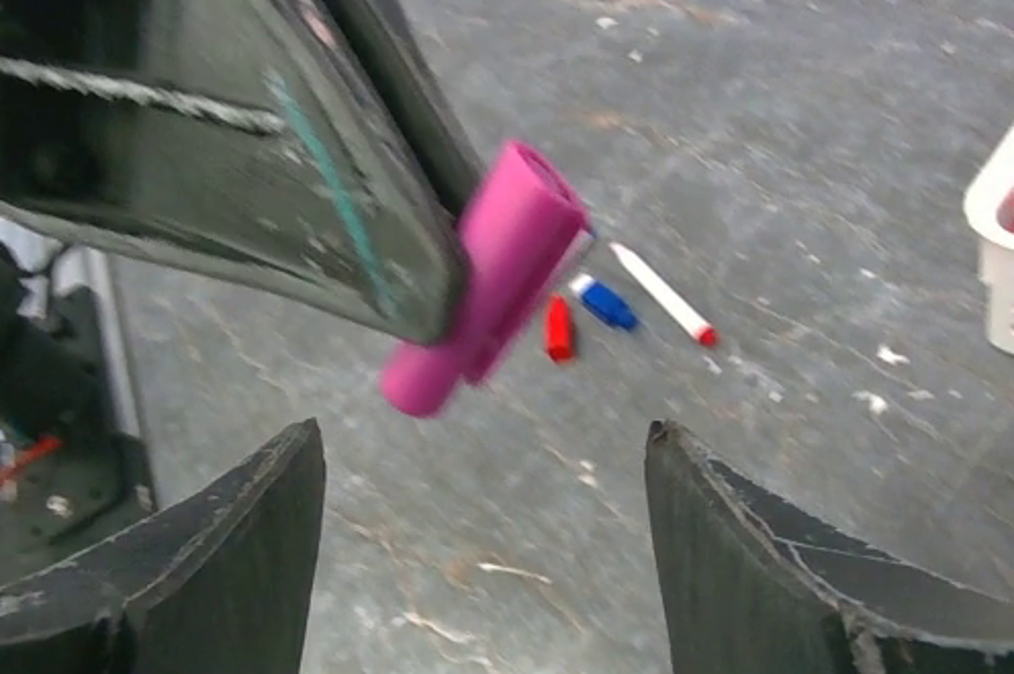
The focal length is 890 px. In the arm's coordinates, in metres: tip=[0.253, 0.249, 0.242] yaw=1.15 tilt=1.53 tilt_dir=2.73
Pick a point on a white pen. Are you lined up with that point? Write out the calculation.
White pen: pixel (687, 317)
Where the gripper would land if it went straight down: (484, 438)
Gap right in the image ~ 0.024 m
Gap up in the image ~ 0.186 m
Image right, in the arm's axes = (cos(yaw), sin(yaw)) = (cos(1.15), sin(1.15)) = (0.408, 0.913)
Image up, in the arm's axes = (-sin(yaw), cos(yaw)) = (-0.913, 0.408)
Move = gap right * image right + gap up * image up = 0.024 * (0.408, 0.913) + 0.186 * (-0.913, 0.408) = (-0.160, 0.098) m
New position = tip + move = (0.253, 0.249) + (-0.160, 0.098) = (0.093, 0.347) m
Length of the move = sqrt((-0.160)**2 + 0.098**2) = 0.188 m
Lined up (within 0.02 m)? 0.188 >= 0.02, so no
